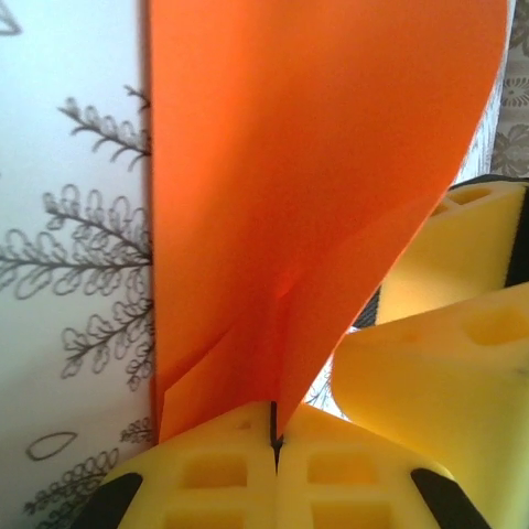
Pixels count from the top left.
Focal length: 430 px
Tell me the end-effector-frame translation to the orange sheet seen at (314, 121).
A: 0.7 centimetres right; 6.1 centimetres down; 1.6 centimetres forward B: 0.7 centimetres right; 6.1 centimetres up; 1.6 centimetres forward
B
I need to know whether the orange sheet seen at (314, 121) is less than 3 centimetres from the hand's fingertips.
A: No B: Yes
A
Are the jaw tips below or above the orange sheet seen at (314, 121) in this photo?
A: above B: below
B
